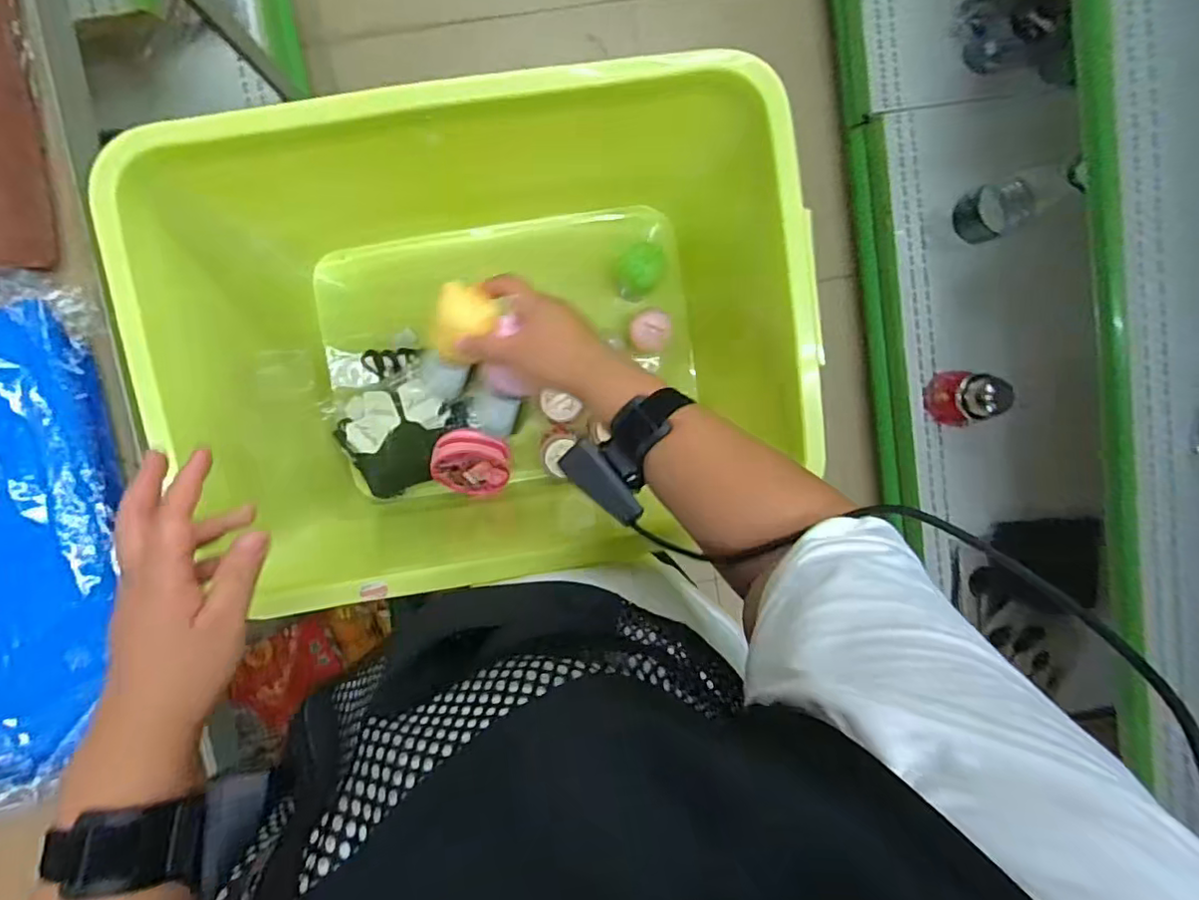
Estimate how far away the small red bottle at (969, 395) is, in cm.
102.9
